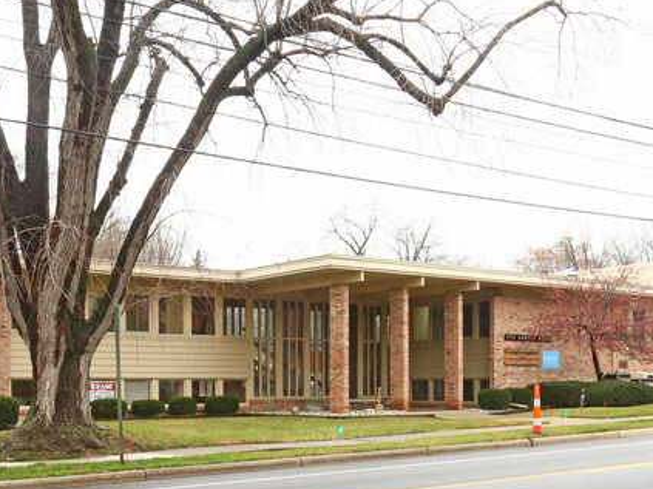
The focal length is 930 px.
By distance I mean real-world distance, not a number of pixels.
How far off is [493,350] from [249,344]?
8852mm

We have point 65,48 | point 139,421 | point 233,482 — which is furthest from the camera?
point 139,421

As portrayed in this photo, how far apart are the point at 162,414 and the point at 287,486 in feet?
59.2

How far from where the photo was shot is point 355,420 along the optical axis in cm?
2611

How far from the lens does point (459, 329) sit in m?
33.0

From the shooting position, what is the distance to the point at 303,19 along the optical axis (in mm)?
15175

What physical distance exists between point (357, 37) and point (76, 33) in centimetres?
476

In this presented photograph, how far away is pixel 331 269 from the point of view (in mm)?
28246

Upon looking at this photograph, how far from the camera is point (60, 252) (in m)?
16.4

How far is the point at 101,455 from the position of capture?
16.4m

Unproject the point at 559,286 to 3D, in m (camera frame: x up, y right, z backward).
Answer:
(-1.56, 8.66, -34.39)

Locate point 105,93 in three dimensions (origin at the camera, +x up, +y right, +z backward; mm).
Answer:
(2720, -3983, -16808)

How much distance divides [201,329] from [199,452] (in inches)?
603

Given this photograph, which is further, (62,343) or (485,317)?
(485,317)

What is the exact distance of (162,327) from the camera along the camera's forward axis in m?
31.0

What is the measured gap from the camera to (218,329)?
32094mm

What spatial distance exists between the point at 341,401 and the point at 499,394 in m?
5.47

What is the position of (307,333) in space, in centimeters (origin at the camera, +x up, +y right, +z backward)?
(-331, -68, -3400)

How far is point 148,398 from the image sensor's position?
29891 mm

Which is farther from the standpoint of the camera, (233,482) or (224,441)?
(224,441)

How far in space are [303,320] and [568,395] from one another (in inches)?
389

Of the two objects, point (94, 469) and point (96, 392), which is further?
point (96, 392)

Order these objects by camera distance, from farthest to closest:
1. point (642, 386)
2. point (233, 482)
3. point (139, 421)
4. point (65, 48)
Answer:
1. point (642, 386)
2. point (139, 421)
3. point (65, 48)
4. point (233, 482)
